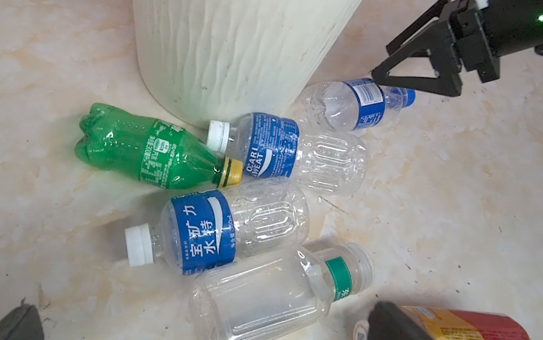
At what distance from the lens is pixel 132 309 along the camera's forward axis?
0.307 m

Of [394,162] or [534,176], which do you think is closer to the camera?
[394,162]

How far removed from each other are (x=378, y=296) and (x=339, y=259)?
0.237ft

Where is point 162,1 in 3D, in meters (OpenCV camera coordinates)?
(-0.091, -0.132, 0.275)

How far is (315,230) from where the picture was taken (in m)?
0.399

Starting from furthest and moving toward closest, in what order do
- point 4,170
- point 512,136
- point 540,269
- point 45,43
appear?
1. point 512,136
2. point 540,269
3. point 45,43
4. point 4,170

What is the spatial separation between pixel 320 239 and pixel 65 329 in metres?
0.250

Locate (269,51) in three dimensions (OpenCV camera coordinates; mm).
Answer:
(-3, -95, 302)

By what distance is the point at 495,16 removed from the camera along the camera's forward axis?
0.348 meters

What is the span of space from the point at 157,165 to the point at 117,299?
0.372 feet

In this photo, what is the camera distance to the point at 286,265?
1.019 feet

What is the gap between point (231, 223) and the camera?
30.4cm

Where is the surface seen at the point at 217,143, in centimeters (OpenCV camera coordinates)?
(-5.7, -2.7, 35.9)

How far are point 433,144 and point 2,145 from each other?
0.510 meters

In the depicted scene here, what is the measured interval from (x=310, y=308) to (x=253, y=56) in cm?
19.4

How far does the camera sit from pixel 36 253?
0.295 meters

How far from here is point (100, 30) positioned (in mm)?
424

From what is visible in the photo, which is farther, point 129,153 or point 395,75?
point 395,75

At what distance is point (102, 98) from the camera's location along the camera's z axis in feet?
1.255

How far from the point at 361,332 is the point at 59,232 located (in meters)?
0.276

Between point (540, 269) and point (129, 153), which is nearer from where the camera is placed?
point (129, 153)

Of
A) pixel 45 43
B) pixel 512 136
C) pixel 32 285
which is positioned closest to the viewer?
pixel 32 285

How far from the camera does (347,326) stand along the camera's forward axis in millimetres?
367
